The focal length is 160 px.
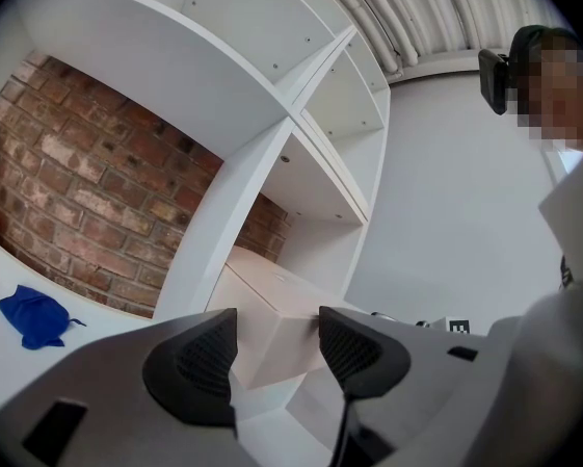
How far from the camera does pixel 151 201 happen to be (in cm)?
29.1

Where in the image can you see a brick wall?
(74, 209)

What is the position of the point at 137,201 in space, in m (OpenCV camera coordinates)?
(-0.357, -0.077, 0.268)

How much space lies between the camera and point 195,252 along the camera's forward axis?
0.568 feet

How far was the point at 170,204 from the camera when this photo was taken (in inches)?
12.74

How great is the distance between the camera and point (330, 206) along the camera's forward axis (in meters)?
0.317

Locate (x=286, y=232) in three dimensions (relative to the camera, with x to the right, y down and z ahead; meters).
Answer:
(-0.020, -0.004, 0.592)

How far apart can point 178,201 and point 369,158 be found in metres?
0.514

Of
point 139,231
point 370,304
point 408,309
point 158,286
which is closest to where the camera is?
point 139,231

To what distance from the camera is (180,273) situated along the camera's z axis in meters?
0.194

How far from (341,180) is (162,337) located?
275 mm

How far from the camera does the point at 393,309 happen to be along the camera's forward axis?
1.553ft

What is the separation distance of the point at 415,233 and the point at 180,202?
0.785 metres

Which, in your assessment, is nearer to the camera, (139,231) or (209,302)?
(209,302)

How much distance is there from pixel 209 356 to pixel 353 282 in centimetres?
64.0

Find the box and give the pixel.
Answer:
(262, 302)

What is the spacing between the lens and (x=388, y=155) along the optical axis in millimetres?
733

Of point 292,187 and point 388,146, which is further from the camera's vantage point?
point 388,146

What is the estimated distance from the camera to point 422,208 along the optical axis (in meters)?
0.536
